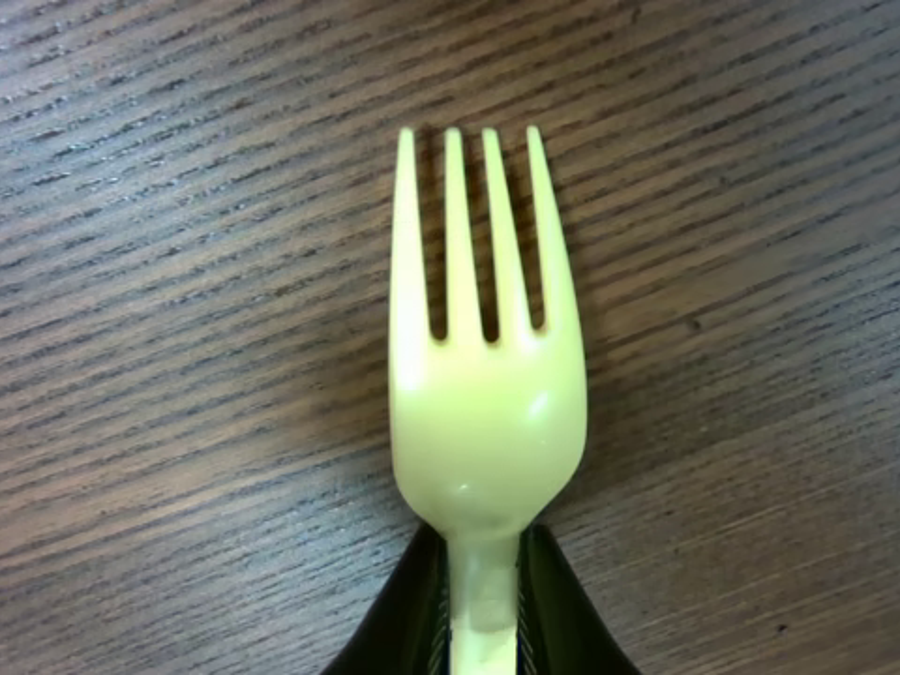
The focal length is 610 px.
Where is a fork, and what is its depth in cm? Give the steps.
Location: (490, 396)
Opposite edges: (391, 403), (586, 400)
Size in the image = √((586 − 391)² + (403 − 400)²) = 195 px
Real size ≈ 2.7 cm
Distance from the camera = focal length × real size / size in the image = 610 × 2.7 / 195 = 8.4 cm
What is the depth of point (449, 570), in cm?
8.8
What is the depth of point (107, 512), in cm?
8.9
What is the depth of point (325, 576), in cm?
9.8
